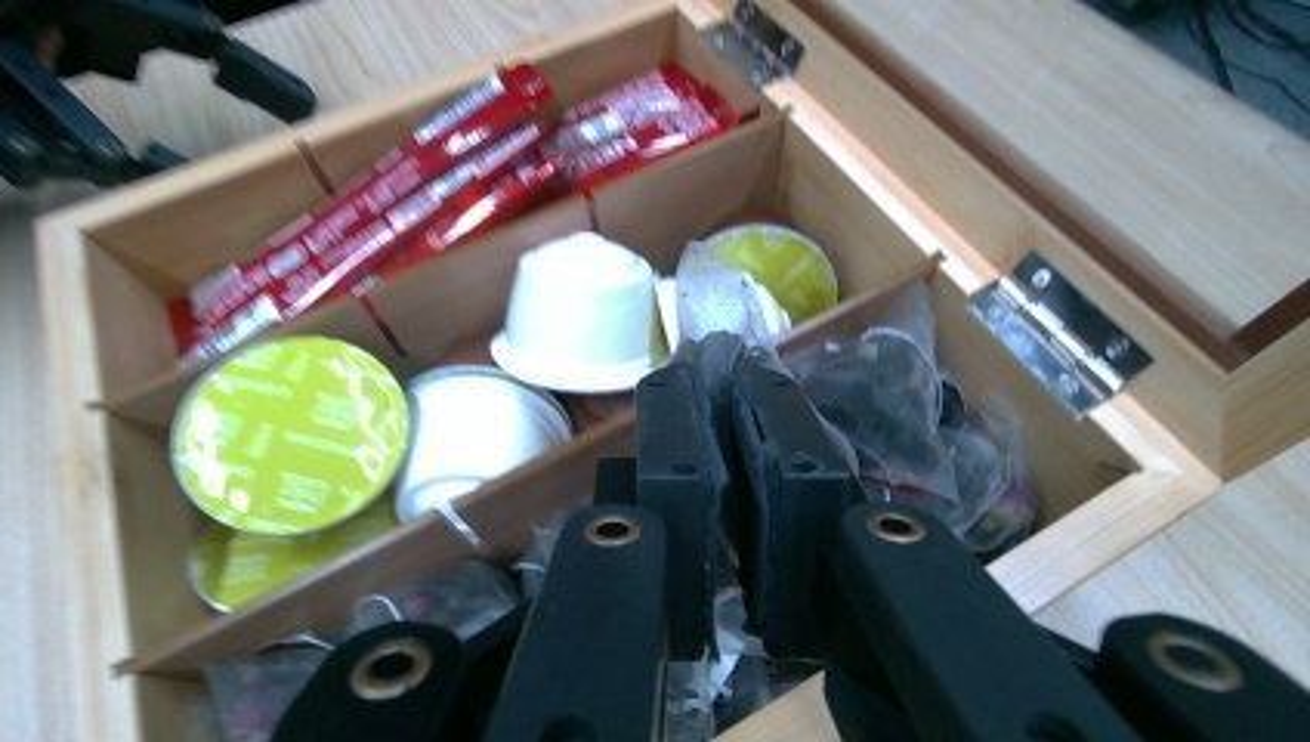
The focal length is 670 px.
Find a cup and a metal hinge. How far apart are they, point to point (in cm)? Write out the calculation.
Cup: pixel (579, 341), depth ≈ 17.8 cm
Metal hinge: pixel (1079, 353), depth ≈ 16.0 cm
Gap in the image plane ≈ 12.2 cm
Depth gap = 17.8 − 16.0 = 1.8 cm
Distance = √(gap in the image plane² + depth gap²) = √(12.2² + 1.8²) = 12.3 cm
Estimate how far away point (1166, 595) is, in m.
0.202
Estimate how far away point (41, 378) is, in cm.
26.4
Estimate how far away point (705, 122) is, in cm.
22.9
